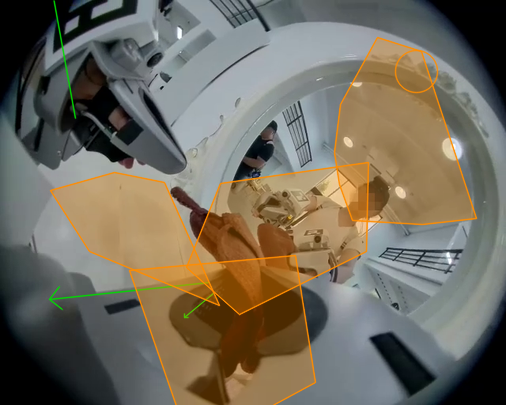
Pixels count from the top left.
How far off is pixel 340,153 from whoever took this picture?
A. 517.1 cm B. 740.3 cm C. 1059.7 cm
A

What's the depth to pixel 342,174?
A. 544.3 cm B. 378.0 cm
A

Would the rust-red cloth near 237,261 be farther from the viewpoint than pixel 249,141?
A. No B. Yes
A

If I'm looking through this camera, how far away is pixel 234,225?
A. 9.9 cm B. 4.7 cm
A

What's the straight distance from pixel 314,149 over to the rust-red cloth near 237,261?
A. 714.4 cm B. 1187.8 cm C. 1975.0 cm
A

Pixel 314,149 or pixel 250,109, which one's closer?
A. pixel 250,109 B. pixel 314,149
A

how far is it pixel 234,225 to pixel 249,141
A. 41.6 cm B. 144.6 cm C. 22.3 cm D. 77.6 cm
C

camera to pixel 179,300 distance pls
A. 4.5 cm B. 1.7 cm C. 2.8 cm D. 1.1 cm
A

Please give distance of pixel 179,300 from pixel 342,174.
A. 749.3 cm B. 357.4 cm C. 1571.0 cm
A

